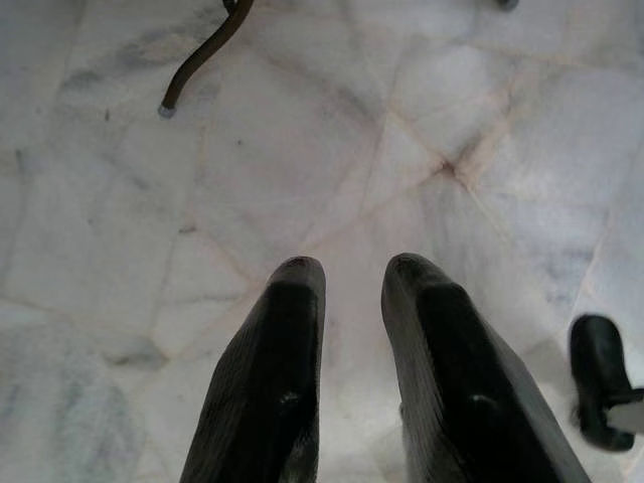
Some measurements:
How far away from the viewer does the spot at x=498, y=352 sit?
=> 6 centimetres
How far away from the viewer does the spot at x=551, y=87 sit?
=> 66 centimetres
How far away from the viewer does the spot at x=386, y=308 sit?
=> 9 centimetres
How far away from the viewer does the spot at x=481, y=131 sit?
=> 67 centimetres
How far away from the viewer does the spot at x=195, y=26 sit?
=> 80 centimetres
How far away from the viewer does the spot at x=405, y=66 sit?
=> 70 centimetres
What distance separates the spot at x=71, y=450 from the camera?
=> 70 centimetres
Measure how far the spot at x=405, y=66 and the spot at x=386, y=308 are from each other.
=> 69 centimetres
